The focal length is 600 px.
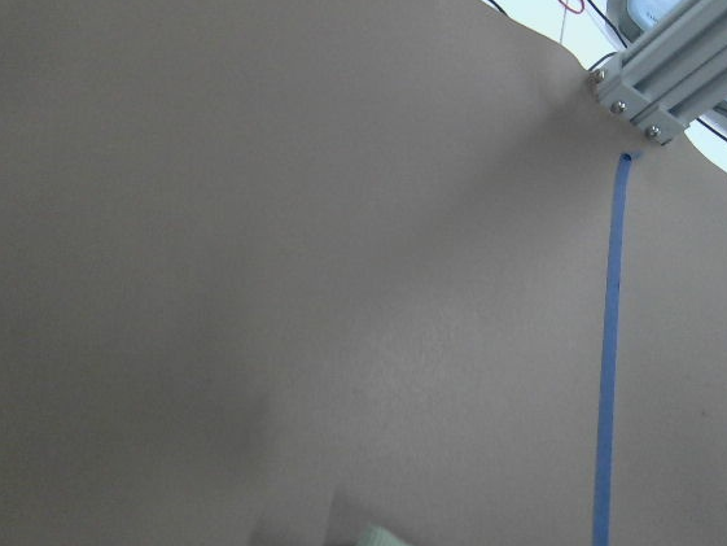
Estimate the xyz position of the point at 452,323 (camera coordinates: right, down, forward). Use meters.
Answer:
(0.044, 0.025, 0.294)

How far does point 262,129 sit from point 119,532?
184 millimetres

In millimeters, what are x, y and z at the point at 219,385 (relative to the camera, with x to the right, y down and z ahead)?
(-56, 44, 233)

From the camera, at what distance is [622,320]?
1.146 ft

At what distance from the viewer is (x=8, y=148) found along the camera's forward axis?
236mm

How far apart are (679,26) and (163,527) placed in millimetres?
383

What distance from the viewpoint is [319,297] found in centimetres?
26.8

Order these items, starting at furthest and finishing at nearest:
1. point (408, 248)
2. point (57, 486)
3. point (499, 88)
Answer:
point (499, 88) > point (408, 248) > point (57, 486)

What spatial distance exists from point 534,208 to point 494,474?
0.16 meters

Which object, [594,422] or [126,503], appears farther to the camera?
[594,422]

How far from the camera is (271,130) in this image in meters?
0.29

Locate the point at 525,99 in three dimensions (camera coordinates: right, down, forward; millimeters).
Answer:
(105, -113, 393)

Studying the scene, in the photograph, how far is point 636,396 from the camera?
0.33m

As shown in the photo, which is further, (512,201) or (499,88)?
(499,88)

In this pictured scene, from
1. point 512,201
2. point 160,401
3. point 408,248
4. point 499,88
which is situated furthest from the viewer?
point 499,88

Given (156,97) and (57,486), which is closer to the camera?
(57,486)

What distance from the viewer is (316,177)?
0.29 m

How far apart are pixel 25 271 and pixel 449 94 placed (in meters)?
0.25

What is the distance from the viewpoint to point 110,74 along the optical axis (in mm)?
269

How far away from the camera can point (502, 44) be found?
0.41 m

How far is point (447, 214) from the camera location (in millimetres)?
323
